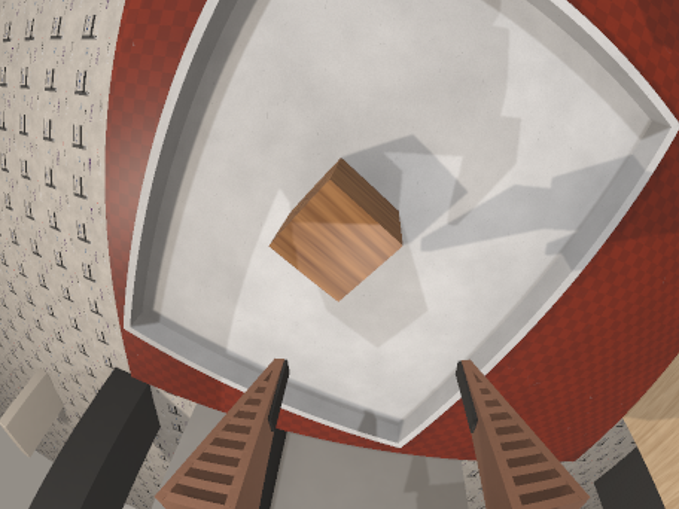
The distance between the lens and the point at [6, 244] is 119.0 centimeters.
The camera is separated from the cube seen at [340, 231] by 14.6 centimeters.
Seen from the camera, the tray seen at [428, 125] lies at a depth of 15.9 centimeters.
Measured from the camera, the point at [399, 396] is 25.2 centimeters away.
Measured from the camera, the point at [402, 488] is 52.5 centimeters away.
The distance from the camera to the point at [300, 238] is 14.9 centimeters.
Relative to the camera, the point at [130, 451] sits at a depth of 126.9 centimeters.
